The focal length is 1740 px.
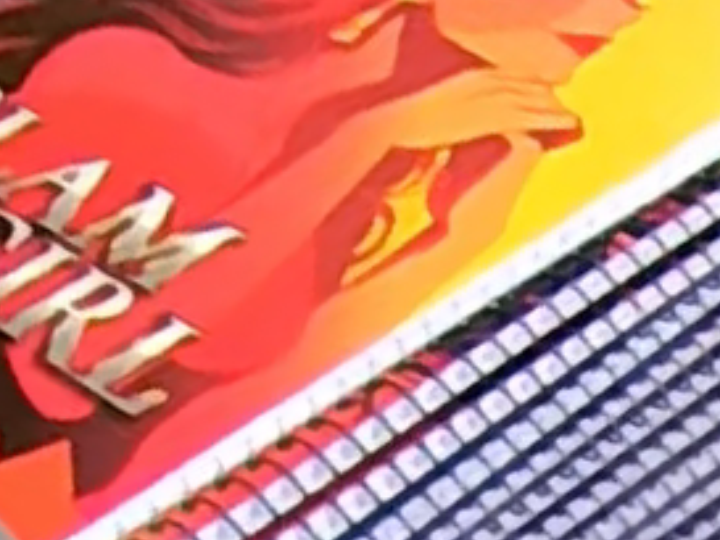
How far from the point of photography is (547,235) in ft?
1.009

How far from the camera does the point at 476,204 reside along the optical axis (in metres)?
0.315

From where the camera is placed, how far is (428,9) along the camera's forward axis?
365mm

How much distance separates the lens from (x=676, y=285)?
1.061 ft

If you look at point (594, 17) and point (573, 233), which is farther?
point (594, 17)

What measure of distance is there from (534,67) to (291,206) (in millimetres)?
61

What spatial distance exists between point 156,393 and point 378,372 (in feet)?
0.122

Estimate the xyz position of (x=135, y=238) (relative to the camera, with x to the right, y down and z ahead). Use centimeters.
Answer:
(-4.1, -0.6, 32.0)

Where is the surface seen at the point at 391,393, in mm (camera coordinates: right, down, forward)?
(5, 21, 291)

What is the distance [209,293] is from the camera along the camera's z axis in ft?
1.007

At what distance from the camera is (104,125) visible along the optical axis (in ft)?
1.138

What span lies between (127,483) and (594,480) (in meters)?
0.108

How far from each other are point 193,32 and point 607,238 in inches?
4.11

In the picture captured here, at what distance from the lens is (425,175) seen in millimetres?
323

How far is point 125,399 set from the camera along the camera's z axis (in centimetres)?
28.8

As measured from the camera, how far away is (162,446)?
0.921ft

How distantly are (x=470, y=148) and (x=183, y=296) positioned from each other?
0.203 ft

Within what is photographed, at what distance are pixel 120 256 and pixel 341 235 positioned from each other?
0.041 m

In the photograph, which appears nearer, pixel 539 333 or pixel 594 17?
pixel 539 333

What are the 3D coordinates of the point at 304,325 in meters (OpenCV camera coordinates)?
(-0.009, 0.010, 0.298)
